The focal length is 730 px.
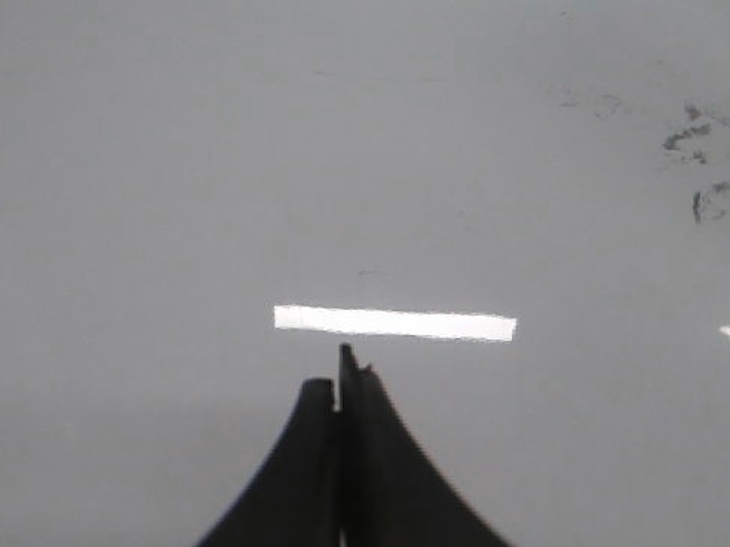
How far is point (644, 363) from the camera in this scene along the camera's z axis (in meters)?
0.343

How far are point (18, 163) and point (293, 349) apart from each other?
0.159m

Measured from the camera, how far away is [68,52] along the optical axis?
1.151 feet

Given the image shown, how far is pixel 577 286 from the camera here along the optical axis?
1.139 ft

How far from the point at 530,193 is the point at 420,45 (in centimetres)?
9.1

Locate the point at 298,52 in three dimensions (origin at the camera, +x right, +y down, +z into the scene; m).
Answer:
(-0.033, -0.110, 0.356)

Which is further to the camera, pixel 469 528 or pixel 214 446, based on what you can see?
pixel 214 446

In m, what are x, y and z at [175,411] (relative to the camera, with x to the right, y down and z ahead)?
(-0.086, 0.062, 0.331)

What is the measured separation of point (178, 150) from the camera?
1.138 ft

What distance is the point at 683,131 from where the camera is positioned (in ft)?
1.180

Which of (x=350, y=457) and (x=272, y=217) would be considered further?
(x=272, y=217)

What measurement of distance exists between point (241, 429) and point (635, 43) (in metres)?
0.266

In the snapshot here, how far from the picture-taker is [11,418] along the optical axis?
32.8 centimetres

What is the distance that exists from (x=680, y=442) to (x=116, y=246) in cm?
27.1

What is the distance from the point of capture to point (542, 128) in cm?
35.7

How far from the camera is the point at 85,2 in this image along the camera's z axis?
1.162 feet

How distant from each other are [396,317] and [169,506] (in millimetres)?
131

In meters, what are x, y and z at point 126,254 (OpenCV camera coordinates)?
(-0.112, -0.009, 0.340)

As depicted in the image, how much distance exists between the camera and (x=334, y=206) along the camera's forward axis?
1.138 feet

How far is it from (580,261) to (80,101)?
9.92 inches
